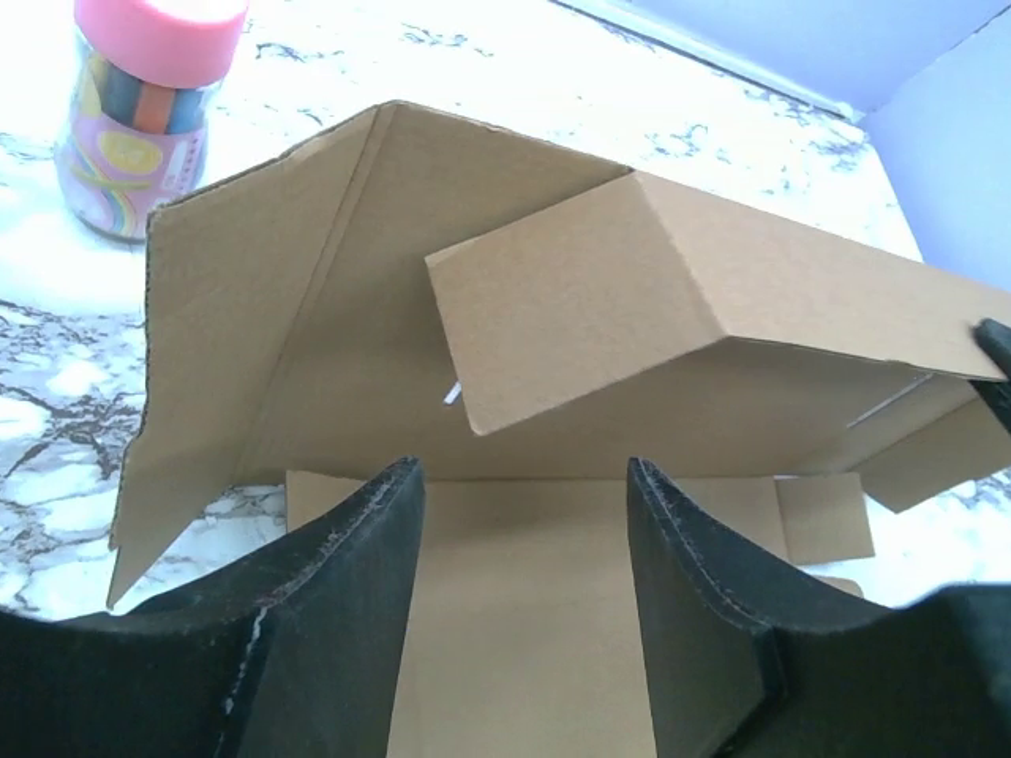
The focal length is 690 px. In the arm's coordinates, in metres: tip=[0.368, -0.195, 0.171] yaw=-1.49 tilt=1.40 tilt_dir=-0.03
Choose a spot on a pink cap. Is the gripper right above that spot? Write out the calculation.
Pink cap: pixel (161, 38)
Where the gripper would land: (312, 598)
Gap right in the picture ≈ -0.096 m
Gap up in the picture ≈ 0.120 m
Picture right, in the arm's axes = (cos(yaw), sin(yaw)) = (cos(-1.49), sin(-1.49)) = (0.081, -0.997)
Picture up, in the arm's axes = (-sin(yaw), cos(yaw)) = (0.997, 0.081)
Move = gap right × picture right + gap up × picture up = -0.096 × (0.081, -0.997) + 0.120 × (0.997, 0.081) = (0.112, 0.105) m
New position = tip + move = (0.368, -0.195) + (0.112, 0.105) = (0.480, -0.090) m
Distance to move = √(0.112² + 0.105²) = 0.154 m
Lined up (within 0.02 m)? 0.154 ≥ 0.02, so no
